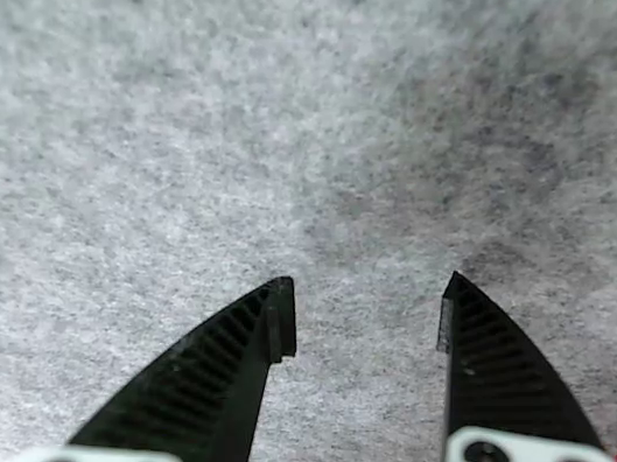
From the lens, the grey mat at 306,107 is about 0.099 m away.
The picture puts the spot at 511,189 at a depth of 0.107 m.
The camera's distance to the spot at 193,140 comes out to 0.107 m.
